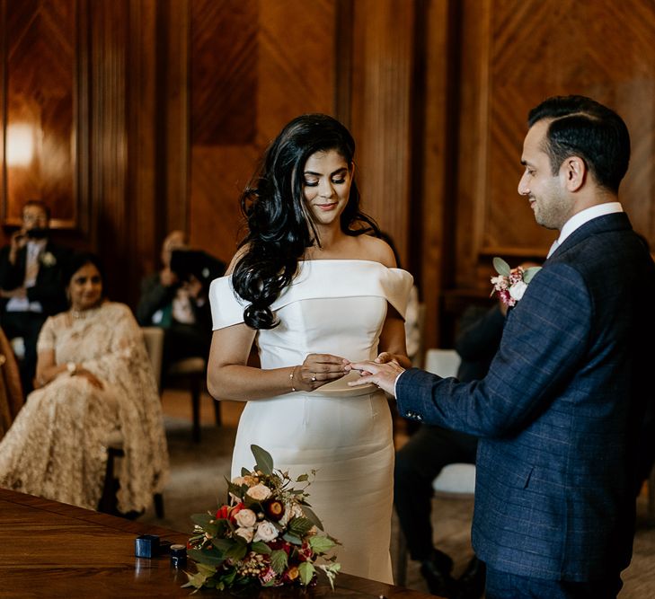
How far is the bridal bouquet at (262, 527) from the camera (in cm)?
203.3
